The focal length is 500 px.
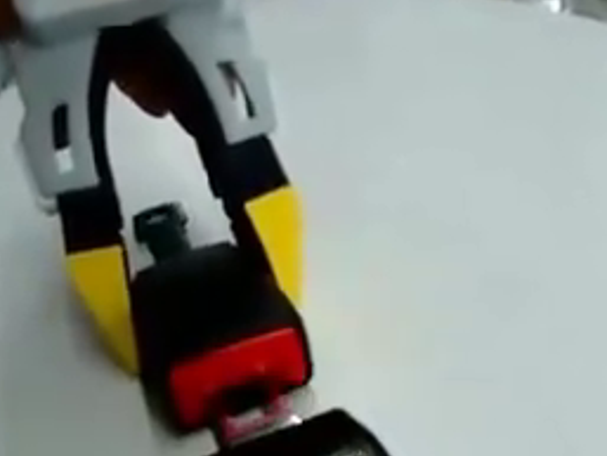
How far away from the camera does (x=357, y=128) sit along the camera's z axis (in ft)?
1.186

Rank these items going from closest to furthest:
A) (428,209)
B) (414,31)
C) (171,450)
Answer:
(171,450) → (428,209) → (414,31)

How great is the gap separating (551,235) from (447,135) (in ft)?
0.430

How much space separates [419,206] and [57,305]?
0.619 feet

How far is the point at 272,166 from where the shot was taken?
0.189m

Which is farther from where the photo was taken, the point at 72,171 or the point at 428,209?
the point at 428,209

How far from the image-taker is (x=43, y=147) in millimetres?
162

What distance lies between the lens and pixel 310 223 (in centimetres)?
25.4

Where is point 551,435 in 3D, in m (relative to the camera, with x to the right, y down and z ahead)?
(0.080, 0.063, 0.135)

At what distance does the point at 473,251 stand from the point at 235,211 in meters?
0.110

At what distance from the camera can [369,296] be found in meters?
0.201

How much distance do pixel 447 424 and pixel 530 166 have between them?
0.672 ft

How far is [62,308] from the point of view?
0.214 meters

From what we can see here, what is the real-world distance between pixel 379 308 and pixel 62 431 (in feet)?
0.425

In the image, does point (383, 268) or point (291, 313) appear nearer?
point (291, 313)

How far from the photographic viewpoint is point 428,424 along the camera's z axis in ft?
0.477

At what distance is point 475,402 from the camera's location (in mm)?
150

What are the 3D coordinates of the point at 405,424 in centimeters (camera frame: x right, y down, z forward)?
(3.2, 6.1, 14.6)

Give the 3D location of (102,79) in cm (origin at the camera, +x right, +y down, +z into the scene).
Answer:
(-7.7, -6.0, 17.8)

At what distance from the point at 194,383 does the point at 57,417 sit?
0.209 ft

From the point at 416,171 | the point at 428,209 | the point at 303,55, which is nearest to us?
the point at 428,209

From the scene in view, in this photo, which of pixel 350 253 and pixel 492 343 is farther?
pixel 350 253

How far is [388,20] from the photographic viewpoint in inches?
30.18
